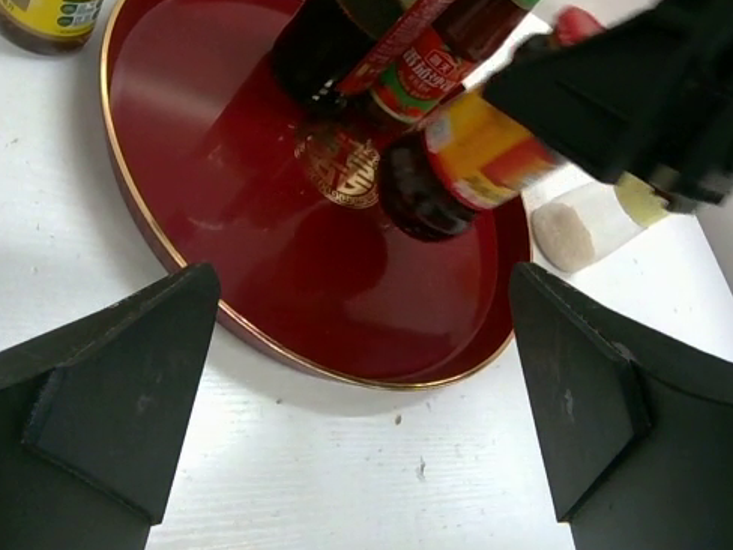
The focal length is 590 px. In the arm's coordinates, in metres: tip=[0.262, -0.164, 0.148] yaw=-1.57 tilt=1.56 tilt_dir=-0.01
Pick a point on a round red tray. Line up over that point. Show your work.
Round red tray: at (346, 299)
Spot straight below the gripper: (156, 421)
Offset right in the picture ≈ 0.085 m
Offset up in the picture ≈ 0.082 m
Picture right, in the arm's axes = (cos(yaw), sin(yaw)) = (cos(-1.57), sin(-1.57)) = (0.001, -1.000)
Picture up, in the arm's axes = (-sin(yaw), cos(yaw)) = (1.000, 0.001)
Move = offset right · picture right + offset up · picture up = 0.085 · (0.001, -1.000) + 0.082 · (1.000, 0.001) = (0.082, -0.085) m
Target = tip + move = (0.262, -0.164) + (0.082, -0.085) = (0.344, -0.249) m
Length of the move = √(0.082² + (-0.085)²) = 0.118 m
Lined up before the move (within 0.02 m)? 0.118 ≥ 0.02, so no
